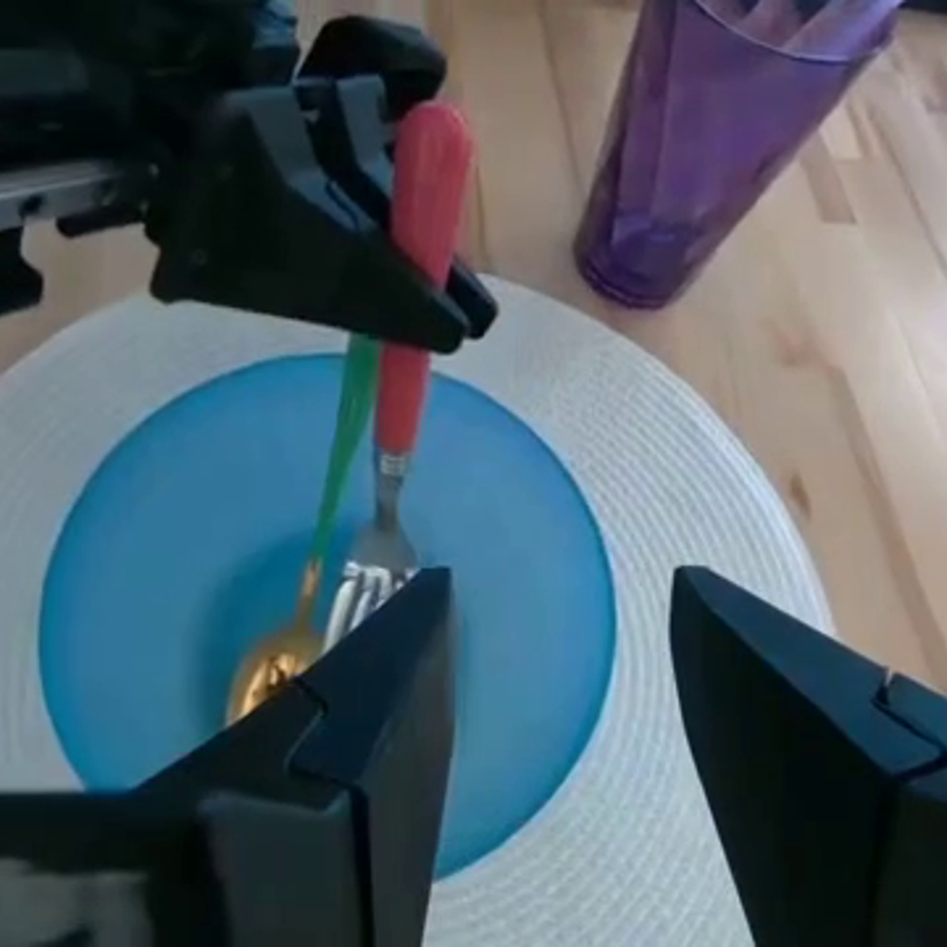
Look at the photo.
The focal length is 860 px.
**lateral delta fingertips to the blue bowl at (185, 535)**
Just about 11.9 centimeters to the left.

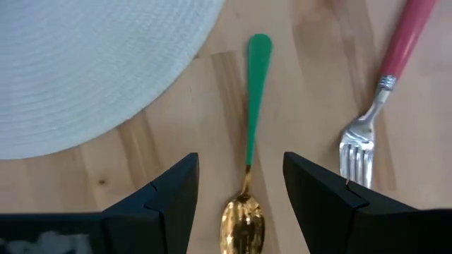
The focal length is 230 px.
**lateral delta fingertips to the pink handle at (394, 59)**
Just about 11.3 centimeters to the right.

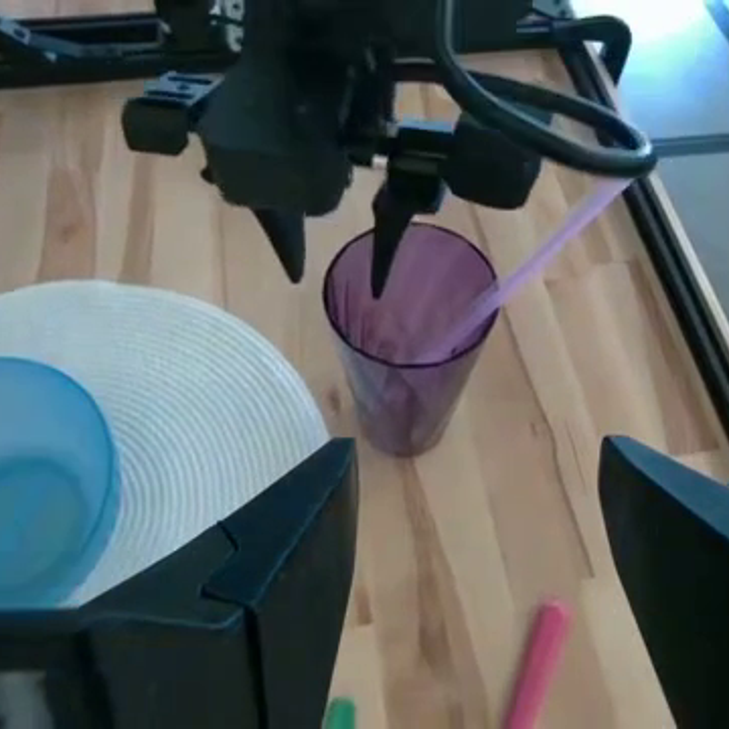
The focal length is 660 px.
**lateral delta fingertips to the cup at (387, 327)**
Just about 3.8 centimeters to the left.

